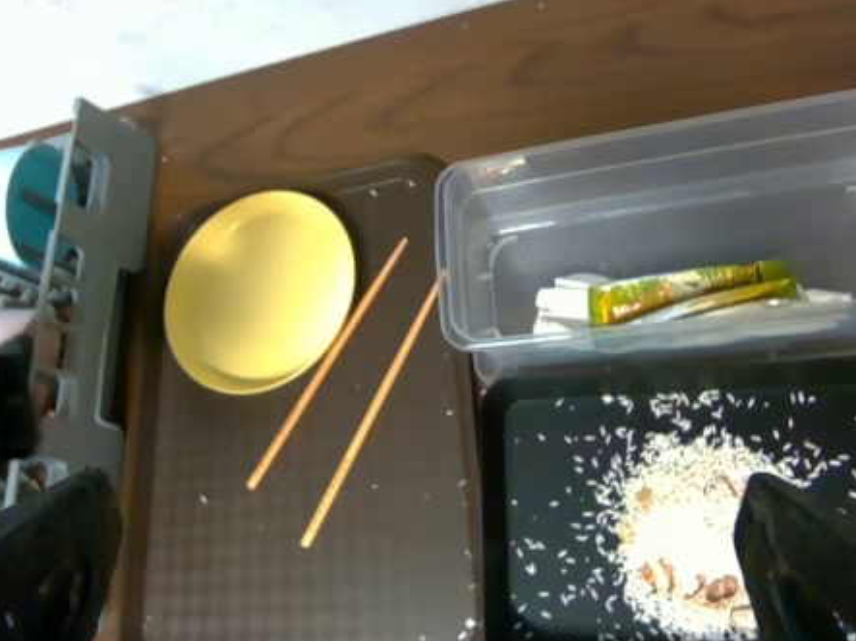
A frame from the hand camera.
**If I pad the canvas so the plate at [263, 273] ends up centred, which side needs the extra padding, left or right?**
Left

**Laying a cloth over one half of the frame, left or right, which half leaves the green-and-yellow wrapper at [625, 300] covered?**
Right

